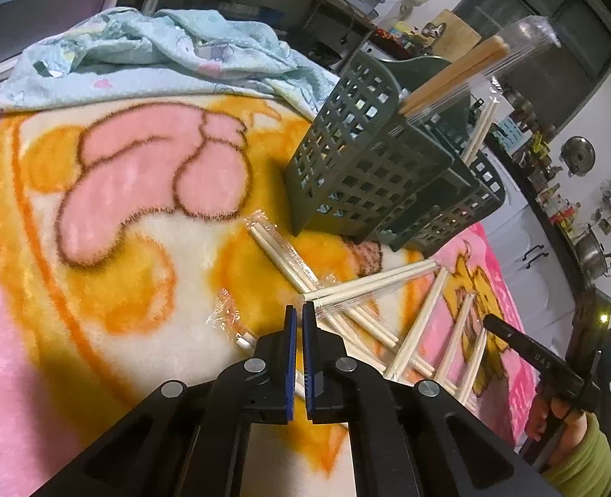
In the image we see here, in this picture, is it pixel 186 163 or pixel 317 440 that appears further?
pixel 186 163

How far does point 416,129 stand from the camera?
124mm

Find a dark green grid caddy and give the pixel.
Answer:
[363,163]

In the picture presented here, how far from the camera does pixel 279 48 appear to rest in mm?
275

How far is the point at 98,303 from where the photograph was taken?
96 mm

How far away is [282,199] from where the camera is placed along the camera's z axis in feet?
0.650

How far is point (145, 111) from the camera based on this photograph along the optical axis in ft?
0.565

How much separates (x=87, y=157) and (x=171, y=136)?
69 mm

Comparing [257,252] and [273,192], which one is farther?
[273,192]

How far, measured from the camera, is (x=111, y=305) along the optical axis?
9.9 centimetres

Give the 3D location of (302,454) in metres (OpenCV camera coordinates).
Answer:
(0.000, 0.107, 0.107)

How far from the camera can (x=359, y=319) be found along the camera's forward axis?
6.66 inches

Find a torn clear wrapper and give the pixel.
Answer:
(227, 317)

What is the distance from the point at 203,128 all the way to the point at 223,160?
1.71 inches

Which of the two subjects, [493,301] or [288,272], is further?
[493,301]

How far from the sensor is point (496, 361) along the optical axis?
25.8 centimetres

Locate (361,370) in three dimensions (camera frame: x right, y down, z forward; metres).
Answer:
(0.019, 0.040, 0.079)

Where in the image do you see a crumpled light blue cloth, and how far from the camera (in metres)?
[146, 52], 0.182 metres

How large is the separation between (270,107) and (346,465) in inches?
13.15

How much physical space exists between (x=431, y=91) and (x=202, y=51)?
11.46 inches
